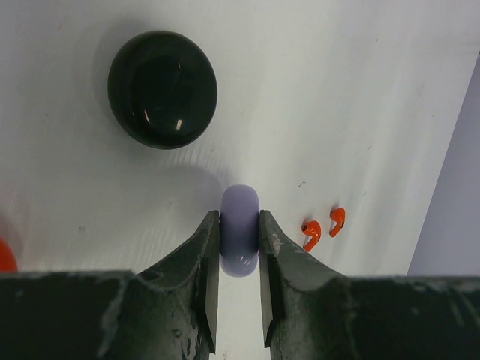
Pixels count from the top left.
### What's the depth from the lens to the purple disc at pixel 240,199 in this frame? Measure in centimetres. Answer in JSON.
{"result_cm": 14.5}

